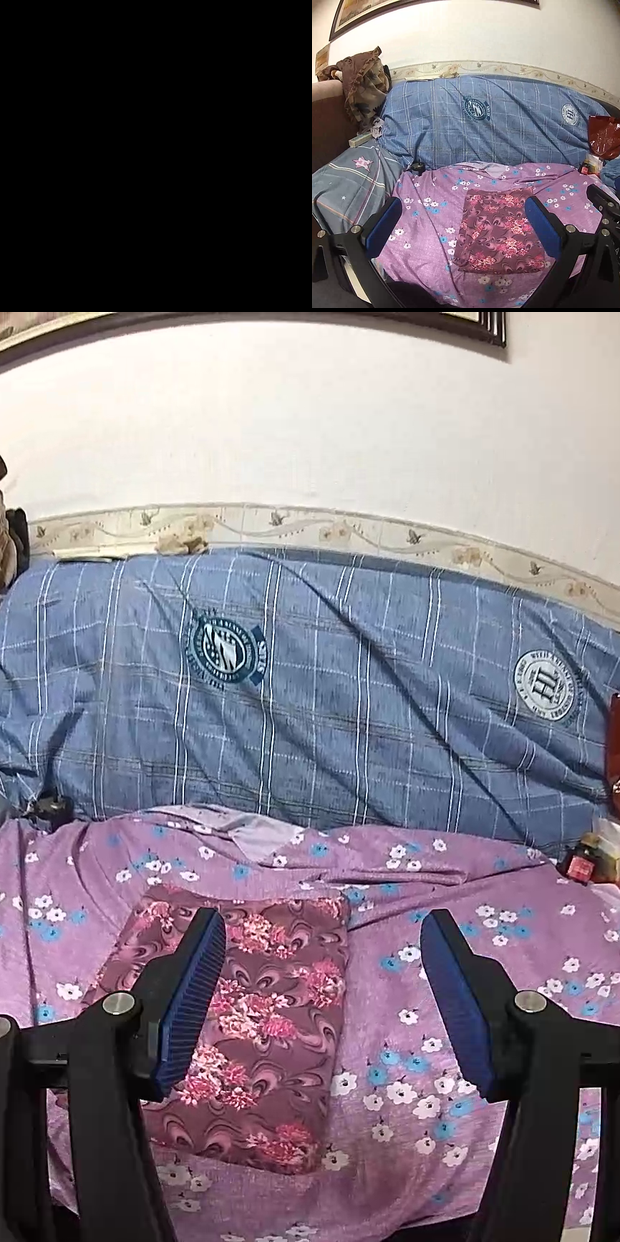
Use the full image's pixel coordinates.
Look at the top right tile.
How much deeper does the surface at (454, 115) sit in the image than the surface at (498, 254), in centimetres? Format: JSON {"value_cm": 40.0}
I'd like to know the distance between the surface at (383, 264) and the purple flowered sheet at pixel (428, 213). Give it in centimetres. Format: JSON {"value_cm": 22.6}
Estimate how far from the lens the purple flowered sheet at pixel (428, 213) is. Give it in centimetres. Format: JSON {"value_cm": 43.4}
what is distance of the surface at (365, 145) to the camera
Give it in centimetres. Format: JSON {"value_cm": 62.4}
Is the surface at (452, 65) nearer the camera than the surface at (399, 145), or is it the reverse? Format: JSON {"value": "surface at (399, 145)"}
